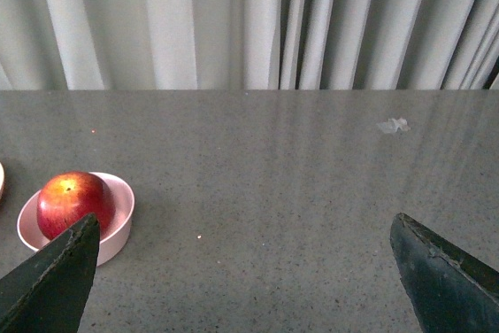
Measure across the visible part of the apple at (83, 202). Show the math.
Physical size ≈ 7.3 cm
Endpoints: (37, 207), (112, 200)
Size in pixels = √((112 − 37)² + (207 − 200)²) = 75 px
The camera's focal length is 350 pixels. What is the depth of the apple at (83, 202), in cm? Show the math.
Distance from the camera = focal length × physical size / size in pixels = 350 × 7.3 / 75 = 34.1 cm
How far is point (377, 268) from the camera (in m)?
0.36
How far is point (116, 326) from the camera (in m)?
0.32
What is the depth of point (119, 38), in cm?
70.5
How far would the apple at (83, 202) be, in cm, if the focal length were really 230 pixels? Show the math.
Distance from the camera = focal length × physical size / size in pixels = 230 × 7.3 / 75 = 22.4 cm
